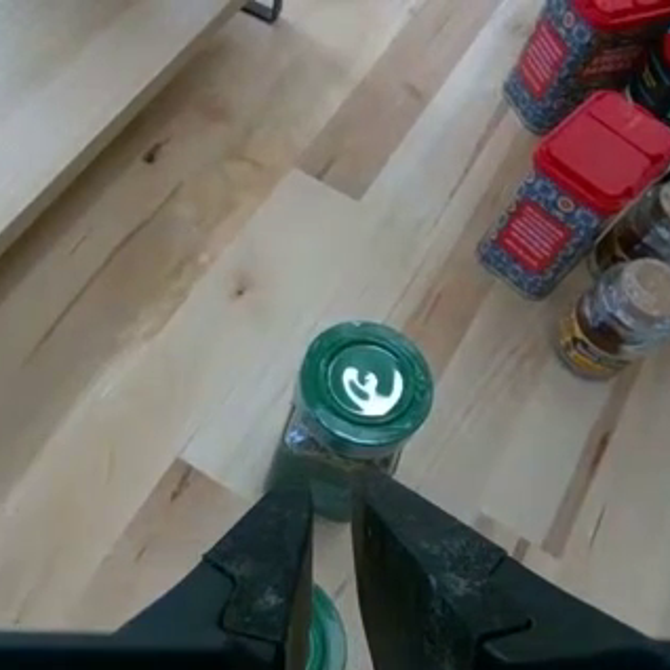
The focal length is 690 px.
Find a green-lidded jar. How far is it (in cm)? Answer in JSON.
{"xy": [365, 378], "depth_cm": 22.2}
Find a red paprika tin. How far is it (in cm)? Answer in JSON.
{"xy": [607, 150], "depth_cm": 30.9}
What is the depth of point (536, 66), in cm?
40.0
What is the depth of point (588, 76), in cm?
38.6
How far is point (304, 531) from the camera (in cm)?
8.4
